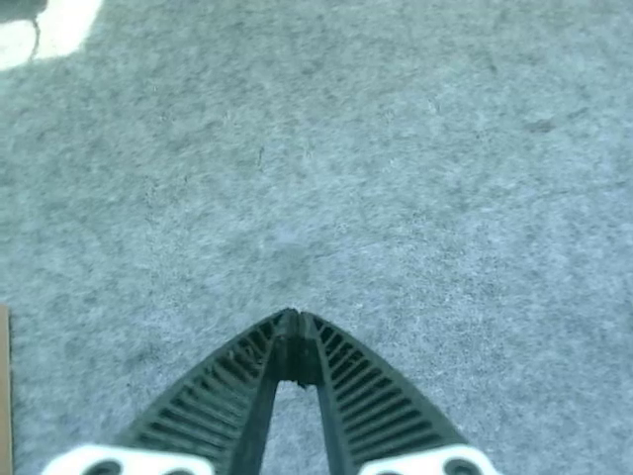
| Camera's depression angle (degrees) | 71 |
